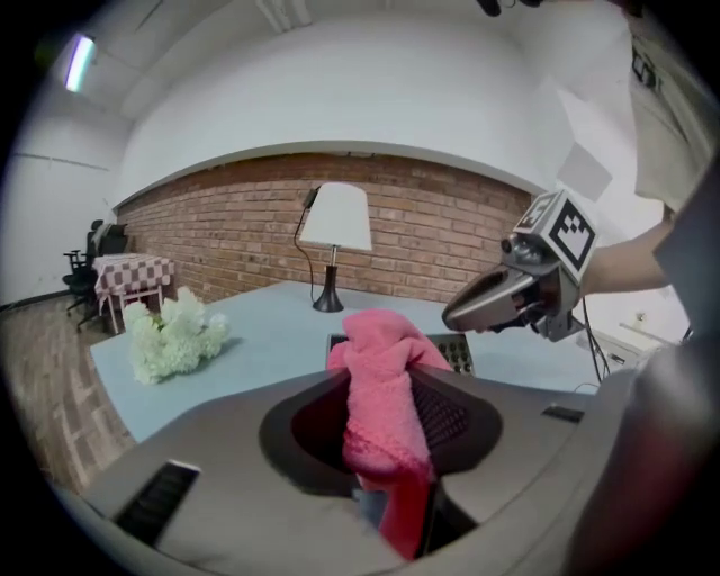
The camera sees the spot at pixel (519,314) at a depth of 13.7 cm.
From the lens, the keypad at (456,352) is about 15.8 cm away.
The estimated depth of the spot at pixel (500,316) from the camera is 14.5 cm.
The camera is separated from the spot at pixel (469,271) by 75.9 cm.
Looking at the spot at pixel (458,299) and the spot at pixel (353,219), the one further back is the spot at pixel (353,219).
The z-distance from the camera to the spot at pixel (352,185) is 74.6 cm.
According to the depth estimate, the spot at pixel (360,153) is 71.0 cm from the camera.
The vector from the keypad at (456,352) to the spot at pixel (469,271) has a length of 73.9 cm.
